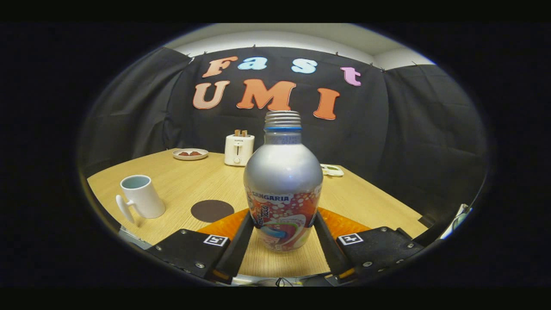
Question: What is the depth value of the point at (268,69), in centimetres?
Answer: The camera is 77.2 centimetres from the point at (268,69).

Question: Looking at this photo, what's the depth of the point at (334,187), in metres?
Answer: Depth: 0.524 metres.

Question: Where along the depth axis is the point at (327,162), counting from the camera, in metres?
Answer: The depth is 0.944 metres.

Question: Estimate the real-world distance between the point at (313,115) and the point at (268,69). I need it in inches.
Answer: About 19.3 inches.

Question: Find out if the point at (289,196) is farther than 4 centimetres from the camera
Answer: Yes

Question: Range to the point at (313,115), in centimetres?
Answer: It's about 86.1 centimetres away.

